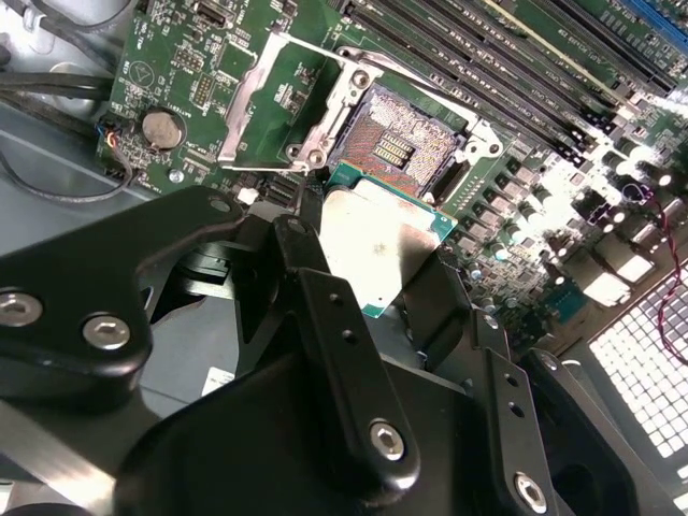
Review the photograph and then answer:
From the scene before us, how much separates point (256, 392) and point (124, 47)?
0.675 feet

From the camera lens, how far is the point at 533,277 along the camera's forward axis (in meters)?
0.280

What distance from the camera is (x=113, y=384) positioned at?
2.37 inches

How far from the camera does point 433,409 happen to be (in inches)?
3.46

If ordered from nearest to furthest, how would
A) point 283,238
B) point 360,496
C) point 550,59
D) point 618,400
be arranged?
point 360,496 < point 283,238 < point 550,59 < point 618,400

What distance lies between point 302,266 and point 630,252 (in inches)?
8.79

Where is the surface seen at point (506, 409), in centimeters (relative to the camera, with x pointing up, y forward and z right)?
(-3.2, 8.8, 3.4)

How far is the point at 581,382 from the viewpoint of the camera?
0.242 m

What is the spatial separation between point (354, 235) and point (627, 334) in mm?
192

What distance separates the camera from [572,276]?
263 mm

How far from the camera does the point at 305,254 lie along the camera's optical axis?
0.354ft

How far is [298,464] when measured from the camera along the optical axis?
63 millimetres

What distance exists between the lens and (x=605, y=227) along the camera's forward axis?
0.805 ft

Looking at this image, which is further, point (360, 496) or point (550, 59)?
point (550, 59)

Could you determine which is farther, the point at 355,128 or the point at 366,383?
the point at 355,128

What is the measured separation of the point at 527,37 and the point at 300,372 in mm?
199

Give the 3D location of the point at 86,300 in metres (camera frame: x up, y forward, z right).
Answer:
(-0.007, 0.066, -0.040)

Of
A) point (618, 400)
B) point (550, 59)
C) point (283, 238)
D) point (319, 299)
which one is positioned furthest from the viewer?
point (618, 400)

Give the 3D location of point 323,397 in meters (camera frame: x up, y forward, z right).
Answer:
(-0.024, 0.072, -0.003)

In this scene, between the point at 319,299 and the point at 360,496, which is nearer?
the point at 360,496

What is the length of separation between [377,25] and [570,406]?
0.177 m

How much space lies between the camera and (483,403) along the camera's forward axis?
3.53 inches

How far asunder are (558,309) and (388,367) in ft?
0.777
